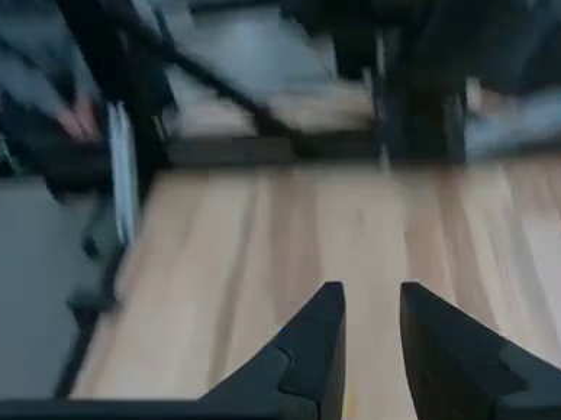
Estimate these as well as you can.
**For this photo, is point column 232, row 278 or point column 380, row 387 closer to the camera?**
Point column 380, row 387 is the nearer one.

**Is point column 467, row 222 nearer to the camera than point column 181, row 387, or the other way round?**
Point column 181, row 387 is closer.

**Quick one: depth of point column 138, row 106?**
I'd estimate 58.0 cm.

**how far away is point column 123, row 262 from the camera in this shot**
Roughly 55.4 cm from the viewpoint.

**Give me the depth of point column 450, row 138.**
Around 57.2 cm.

